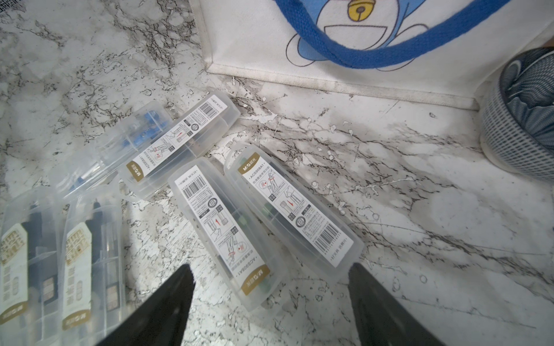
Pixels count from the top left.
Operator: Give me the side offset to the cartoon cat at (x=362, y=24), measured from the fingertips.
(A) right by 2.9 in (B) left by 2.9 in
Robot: A
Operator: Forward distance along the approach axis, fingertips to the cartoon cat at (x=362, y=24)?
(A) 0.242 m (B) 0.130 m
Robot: B
